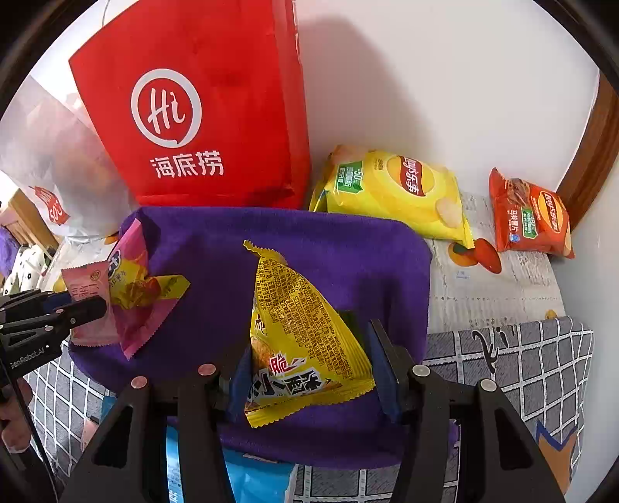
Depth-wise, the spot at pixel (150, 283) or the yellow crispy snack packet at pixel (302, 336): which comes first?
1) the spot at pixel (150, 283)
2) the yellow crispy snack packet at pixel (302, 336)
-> 2
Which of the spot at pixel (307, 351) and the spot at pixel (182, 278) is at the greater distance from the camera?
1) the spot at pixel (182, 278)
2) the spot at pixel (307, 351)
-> 1
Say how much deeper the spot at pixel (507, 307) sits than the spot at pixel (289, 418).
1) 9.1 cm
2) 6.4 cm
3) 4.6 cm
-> 3
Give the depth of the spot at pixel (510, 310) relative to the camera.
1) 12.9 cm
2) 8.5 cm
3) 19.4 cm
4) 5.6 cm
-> 3
